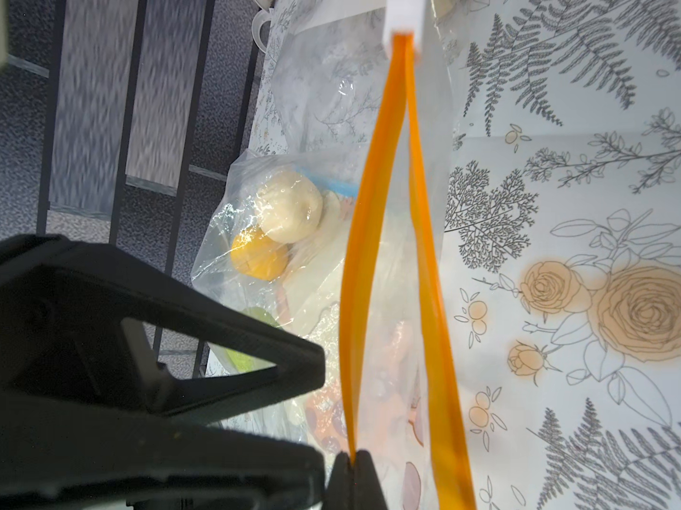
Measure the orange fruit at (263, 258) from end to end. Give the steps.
True size ≈ 6.0 cm
Edges: (233, 240), (282, 270)
Size in pixels = √((282 − 233)² + (270 − 240)²) = 57 px
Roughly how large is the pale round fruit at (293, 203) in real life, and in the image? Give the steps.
True size ≈ 6.9 cm
Edges: (263, 232), (314, 184)
Size in pixels = √((314 − 263)² + (232 − 184)²) = 70 px
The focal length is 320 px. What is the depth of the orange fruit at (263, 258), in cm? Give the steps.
Distance = focal length × true size / size in pixels = 320 × 6.0 / 57 = 33.7 cm
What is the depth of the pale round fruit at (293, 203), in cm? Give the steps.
Distance = focal length × true size / size in pixels = 320 × 6.9 / 70 = 31.5 cm
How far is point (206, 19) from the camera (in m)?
0.549
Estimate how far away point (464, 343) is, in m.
0.208
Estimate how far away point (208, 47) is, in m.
0.561
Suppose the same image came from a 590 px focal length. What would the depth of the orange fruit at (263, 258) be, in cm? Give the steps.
Distance = focal length × true size / size in pixels = 590 × 6.0 / 57 = 62.1 cm
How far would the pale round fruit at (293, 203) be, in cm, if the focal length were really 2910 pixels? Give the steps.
Distance = focal length × true size / size in pixels = 2910 × 6.9 / 70 = 286.8 cm
